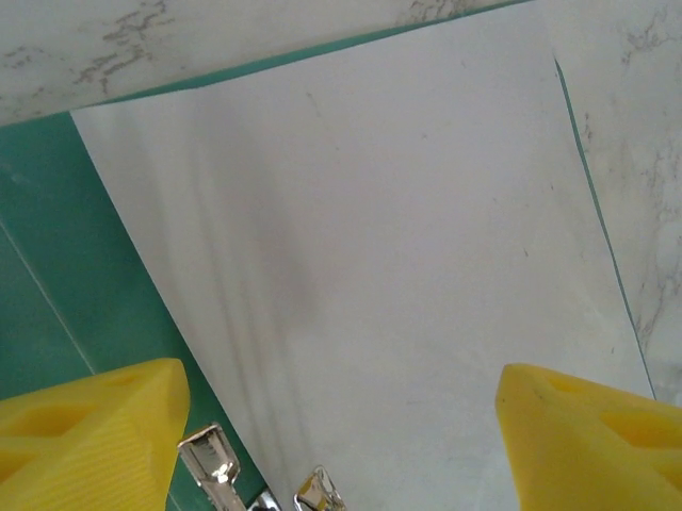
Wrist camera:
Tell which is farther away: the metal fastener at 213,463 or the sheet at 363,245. the sheet
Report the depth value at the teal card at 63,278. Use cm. Around 8.9 centimetres.
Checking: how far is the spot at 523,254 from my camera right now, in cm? Maybe 18.2 centimetres.
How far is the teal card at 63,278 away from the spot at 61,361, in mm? Somewhere around 18 millimetres.
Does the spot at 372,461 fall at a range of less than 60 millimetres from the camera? No
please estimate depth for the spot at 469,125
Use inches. Its depth is about 6.6 inches.
